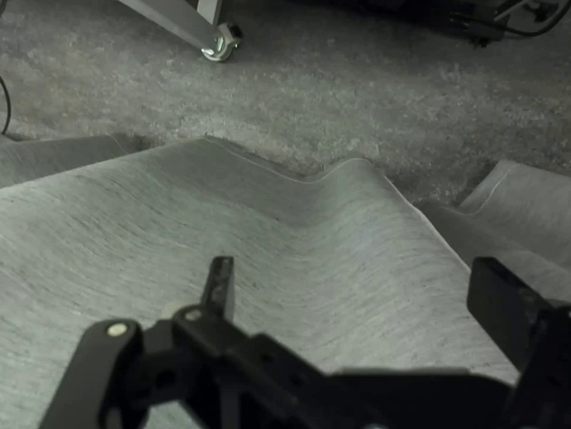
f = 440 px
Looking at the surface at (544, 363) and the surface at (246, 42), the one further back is the surface at (246, 42).
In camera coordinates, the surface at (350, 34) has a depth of 1.19 m.
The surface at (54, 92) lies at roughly 1.30 m from the camera.
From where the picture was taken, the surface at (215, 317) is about 0.11 m away.
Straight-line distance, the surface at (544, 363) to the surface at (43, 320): 0.32 m.
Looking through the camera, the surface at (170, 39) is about 1.23 m away.
